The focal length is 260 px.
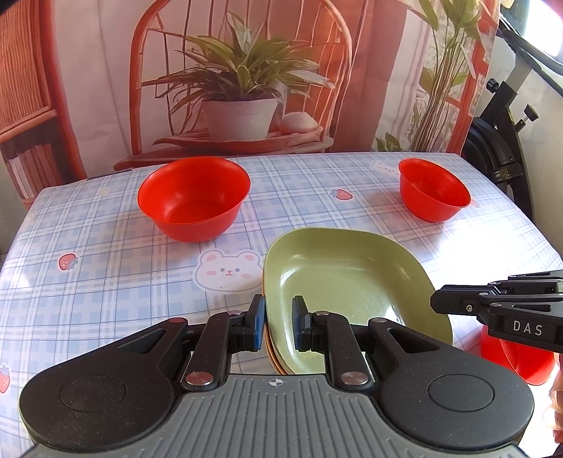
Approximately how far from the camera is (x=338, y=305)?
0.655ft

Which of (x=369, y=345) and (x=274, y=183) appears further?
(x=274, y=183)

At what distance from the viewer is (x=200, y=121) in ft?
1.442

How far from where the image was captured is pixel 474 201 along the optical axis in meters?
0.387

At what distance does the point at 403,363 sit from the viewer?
6.1 cm

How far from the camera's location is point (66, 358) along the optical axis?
0.158m

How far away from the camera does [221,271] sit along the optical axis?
24.7cm

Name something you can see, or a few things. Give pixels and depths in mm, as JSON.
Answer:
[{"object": "counter", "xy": [106, 282], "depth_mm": 221}, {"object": "green plate", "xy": [338, 282], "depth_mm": 213}]

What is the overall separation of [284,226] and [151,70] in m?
0.344

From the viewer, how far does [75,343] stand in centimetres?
17.0

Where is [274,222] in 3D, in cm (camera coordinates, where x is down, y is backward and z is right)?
(-1.8, -30.1, -0.2)

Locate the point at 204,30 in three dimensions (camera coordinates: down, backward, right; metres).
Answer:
(-0.335, -0.316, -0.115)

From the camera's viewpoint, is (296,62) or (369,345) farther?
(296,62)

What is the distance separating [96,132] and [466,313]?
1.885 ft

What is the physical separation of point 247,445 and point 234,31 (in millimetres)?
482

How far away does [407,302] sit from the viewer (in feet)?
0.666

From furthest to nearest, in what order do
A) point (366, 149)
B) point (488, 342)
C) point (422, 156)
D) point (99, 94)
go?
point (366, 149) > point (422, 156) > point (99, 94) > point (488, 342)

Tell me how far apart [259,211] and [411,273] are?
0.601ft
